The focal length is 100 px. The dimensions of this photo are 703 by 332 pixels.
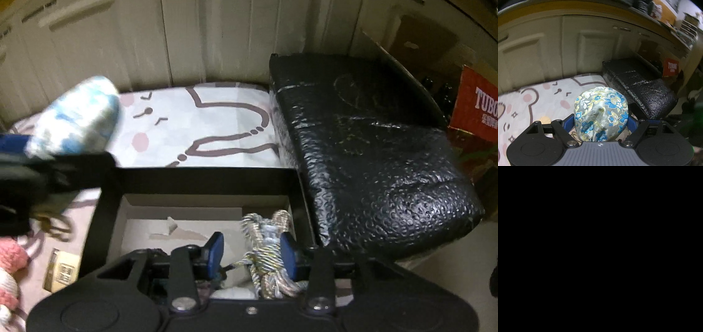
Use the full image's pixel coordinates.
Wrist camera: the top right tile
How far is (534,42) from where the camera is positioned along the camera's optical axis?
27.8 centimetres

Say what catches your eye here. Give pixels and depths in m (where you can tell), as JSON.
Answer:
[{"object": "gold cord", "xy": [573, 135]}, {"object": "bear-print cloth", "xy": [536, 99], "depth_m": 0.331}, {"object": "brocade pouch", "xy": [601, 113], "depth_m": 0.104}]

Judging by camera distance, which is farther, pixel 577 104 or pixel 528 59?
pixel 528 59

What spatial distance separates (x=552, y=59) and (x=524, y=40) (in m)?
0.155

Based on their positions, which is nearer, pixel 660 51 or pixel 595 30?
pixel 595 30

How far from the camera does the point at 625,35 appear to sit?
0.416m

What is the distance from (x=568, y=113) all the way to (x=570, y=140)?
26.9cm

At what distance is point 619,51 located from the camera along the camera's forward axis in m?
0.482

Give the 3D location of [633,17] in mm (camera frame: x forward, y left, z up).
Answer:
(325, -160, 324)

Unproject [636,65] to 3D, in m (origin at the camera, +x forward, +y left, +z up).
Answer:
(0.450, -0.192, 0.116)

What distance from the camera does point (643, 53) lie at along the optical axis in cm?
55.3

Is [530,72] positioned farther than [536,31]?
Yes

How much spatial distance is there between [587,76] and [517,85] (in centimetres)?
36.9

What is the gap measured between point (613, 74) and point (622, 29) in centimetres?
23.2

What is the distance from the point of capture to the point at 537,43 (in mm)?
286

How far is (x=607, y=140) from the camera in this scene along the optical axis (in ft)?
0.338

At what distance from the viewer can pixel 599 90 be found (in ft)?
0.418

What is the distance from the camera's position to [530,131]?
66 mm
